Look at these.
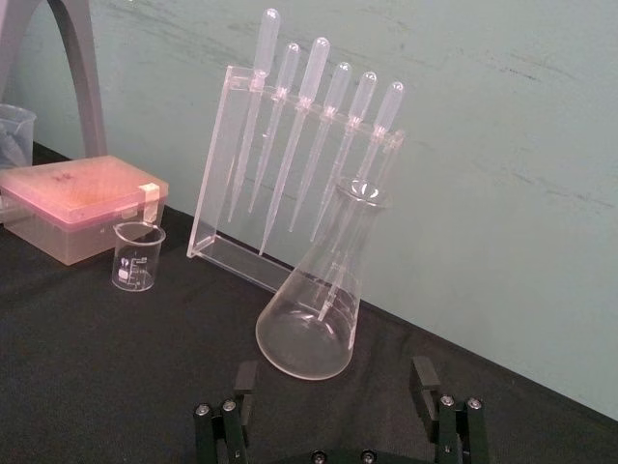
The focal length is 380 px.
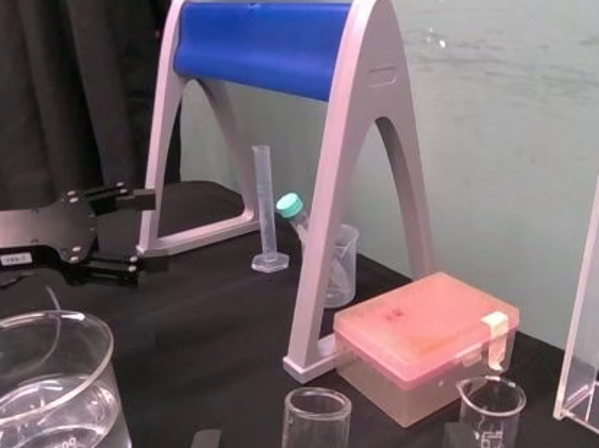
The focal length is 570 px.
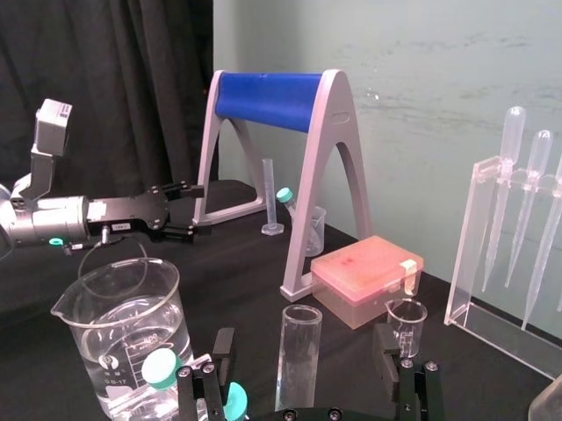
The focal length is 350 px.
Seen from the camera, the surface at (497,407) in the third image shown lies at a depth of 29.9cm.
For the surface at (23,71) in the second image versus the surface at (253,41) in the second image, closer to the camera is the surface at (253,41) in the second image.
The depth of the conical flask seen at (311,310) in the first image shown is 30.1cm.
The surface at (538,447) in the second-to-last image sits 36.6cm from the camera.
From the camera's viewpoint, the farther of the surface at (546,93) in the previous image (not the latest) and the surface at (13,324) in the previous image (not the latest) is the surface at (546,93) in the previous image (not the latest).
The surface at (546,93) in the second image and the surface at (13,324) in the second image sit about 63.4cm from each other.
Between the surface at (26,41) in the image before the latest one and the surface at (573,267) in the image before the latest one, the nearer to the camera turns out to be the surface at (573,267) in the image before the latest one.
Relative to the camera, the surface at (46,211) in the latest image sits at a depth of 39.8cm.
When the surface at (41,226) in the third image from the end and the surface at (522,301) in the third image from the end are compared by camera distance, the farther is the surface at (522,301) in the third image from the end.
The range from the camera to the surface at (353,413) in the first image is 28.5cm.
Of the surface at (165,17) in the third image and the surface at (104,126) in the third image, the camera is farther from the surface at (104,126) in the third image.
